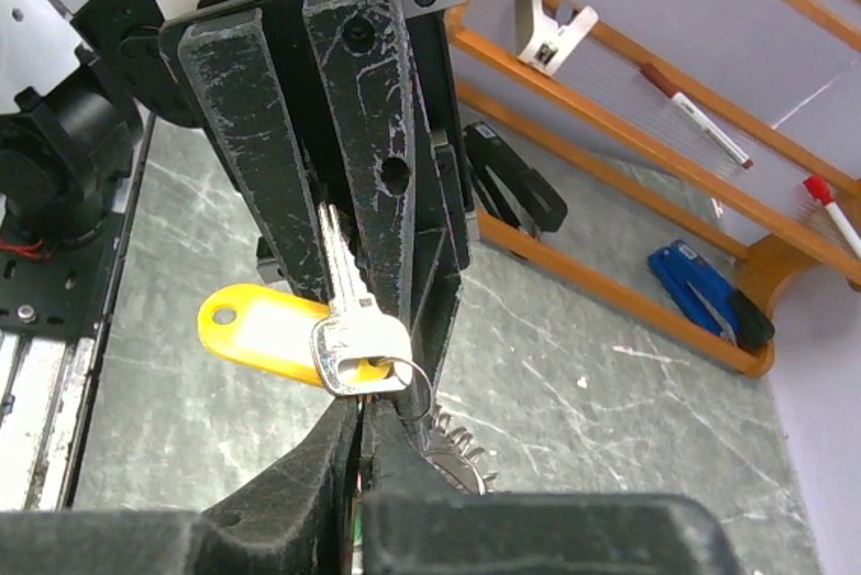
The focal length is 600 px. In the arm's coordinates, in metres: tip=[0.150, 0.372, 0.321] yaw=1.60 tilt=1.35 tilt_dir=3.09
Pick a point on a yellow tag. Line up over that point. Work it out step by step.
Yellow tag: pixel (252, 325)
Going straight down, the gripper lands at: (222, 545)
Error right in the image ≈ -0.033 m (as if seen from straight overhead; perspective puts the point's pixel right of the landing spot)
Error up in the image ≈ 0.014 m
Image right, in the arm's axes = (cos(yaw), sin(yaw)) = (cos(1.60), sin(1.60)) = (-0.029, 1.000)
Image up, in the arm's axes = (-sin(yaw), cos(yaw)) = (-1.000, -0.029)
Move = error right × image right + error up × image up = -0.033 × (-0.029, 1.000) + 0.014 × (-1.000, -0.029) = (-0.013, -0.033) m
Goal = tip + move = (0.150, 0.372) + (-0.013, -0.033) = (0.137, 0.339) m
Distance to move = √((-0.013)² + (-0.033)²) = 0.035 m
Already lined up (within 0.02 m)? 0.035 ≥ 0.02, so no
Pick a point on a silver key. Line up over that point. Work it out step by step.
Silver key: pixel (356, 333)
Going straight down, the gripper lands at: (222, 545)
Error right in the image ≈ -0.009 m (as if seen from straight overhead; perspective puts the point's pixel right of the landing spot)
Error up in the image ≈ 0.012 m
Image right, in the arm's axes = (cos(yaw), sin(yaw)) = (cos(1.60), sin(1.60)) = (-0.029, 1.000)
Image up, in the arm's axes = (-sin(yaw), cos(yaw)) = (-1.000, -0.029)
Move = error right × image right + error up × image up = -0.009 × (-0.029, 1.000) + 0.012 × (-1.000, -0.029) = (-0.012, -0.009) m
Goal = tip + move = (0.150, 0.372) + (-0.012, -0.009) = (0.138, 0.363) m
Distance to move = √((-0.012)² + (-0.009)²) = 0.015 m
Already lined up (within 0.02 m)? 0.015 < 0.02, so yes
